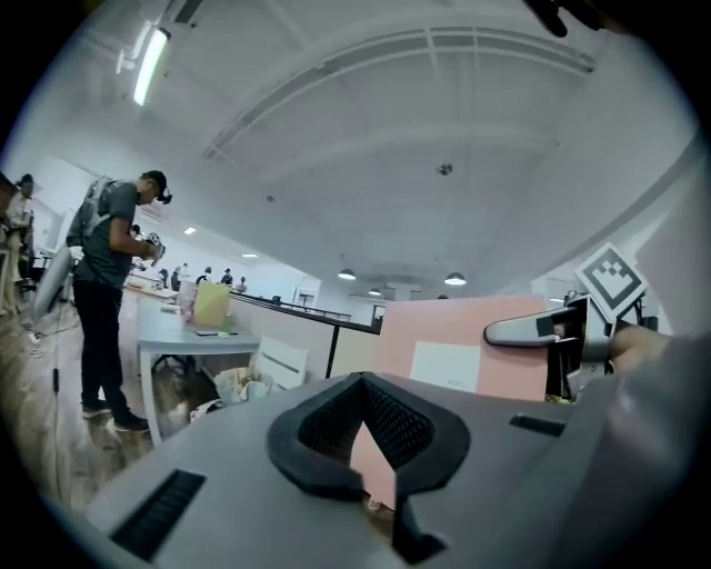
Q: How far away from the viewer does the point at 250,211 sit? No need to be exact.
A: ~11 ft
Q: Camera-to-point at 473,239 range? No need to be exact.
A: ~13 ft
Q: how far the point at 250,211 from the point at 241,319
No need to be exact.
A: ~11 ft
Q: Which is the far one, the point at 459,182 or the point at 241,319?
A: the point at 459,182
